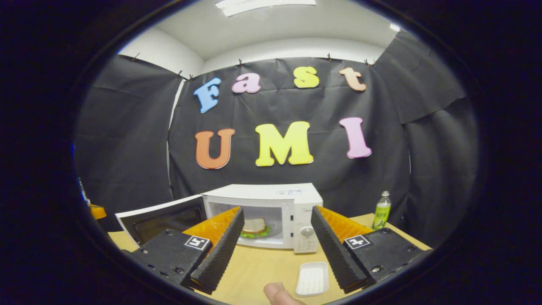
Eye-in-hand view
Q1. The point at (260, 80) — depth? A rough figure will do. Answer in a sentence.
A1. In this image, the depth of the point at (260, 80) is roughly 89 centimeters.

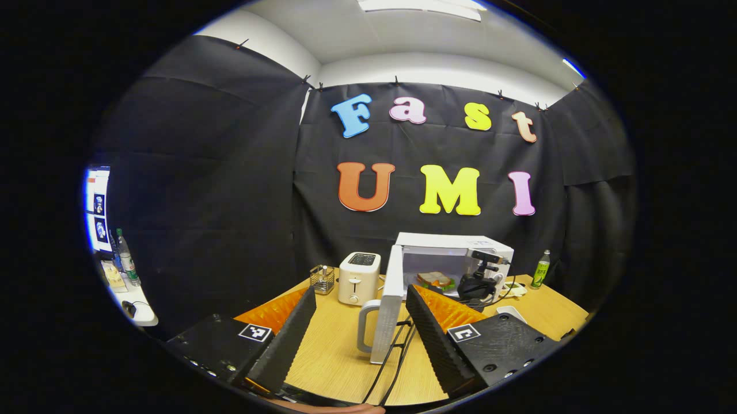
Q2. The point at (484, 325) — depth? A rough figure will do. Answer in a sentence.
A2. In this image, the depth of the point at (484, 325) is roughly 6 centimeters.

